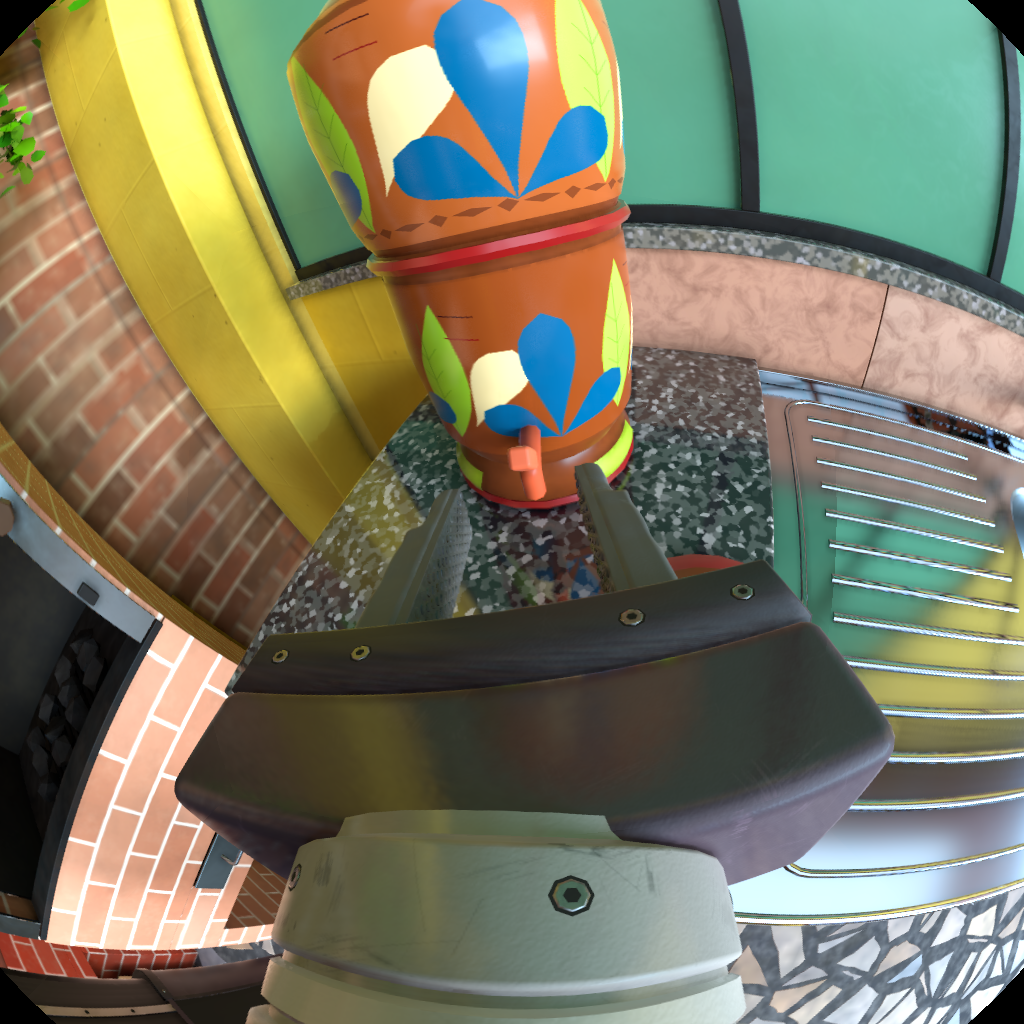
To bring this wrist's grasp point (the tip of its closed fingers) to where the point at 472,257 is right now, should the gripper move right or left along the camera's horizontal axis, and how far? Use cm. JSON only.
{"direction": "left", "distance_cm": 2.6}

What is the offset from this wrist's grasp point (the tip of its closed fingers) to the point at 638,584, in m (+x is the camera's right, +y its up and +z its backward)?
(0.025, -0.022, 0.095)

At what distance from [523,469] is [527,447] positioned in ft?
0.043

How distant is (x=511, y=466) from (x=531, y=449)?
1.8 centimetres

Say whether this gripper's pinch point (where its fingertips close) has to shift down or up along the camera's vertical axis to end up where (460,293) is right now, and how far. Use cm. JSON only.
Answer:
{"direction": "up", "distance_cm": 12.8}

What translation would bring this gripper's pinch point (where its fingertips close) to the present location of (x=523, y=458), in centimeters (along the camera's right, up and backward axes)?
(0.2, 2.6, -5.3)

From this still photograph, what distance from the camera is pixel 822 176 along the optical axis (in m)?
0.270

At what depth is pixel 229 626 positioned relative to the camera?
110.9 cm

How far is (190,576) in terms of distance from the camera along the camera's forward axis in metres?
0.966

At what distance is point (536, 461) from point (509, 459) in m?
0.030

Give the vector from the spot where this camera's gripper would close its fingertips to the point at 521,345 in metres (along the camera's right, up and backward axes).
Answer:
(0.002, 0.102, -0.065)

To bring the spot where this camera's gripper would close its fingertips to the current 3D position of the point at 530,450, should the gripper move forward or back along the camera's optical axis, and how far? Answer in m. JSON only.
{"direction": "forward", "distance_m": 0.054}

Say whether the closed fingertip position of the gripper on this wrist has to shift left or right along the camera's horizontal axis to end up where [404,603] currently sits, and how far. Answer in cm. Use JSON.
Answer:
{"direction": "left", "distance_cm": 3.3}

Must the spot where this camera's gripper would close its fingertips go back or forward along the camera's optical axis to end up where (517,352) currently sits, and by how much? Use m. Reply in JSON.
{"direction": "forward", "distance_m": 0.068}

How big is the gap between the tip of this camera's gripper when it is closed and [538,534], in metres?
0.182

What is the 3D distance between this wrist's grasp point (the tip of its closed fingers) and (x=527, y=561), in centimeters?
17.1

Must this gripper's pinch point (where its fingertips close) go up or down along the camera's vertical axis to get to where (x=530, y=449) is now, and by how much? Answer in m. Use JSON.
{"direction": "up", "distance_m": 0.032}

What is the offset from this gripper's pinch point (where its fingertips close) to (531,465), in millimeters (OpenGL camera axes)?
(7, 22, -55)

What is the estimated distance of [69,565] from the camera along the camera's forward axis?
11.33 inches

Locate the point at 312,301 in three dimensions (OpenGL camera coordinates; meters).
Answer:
(-0.402, 0.425, -0.692)
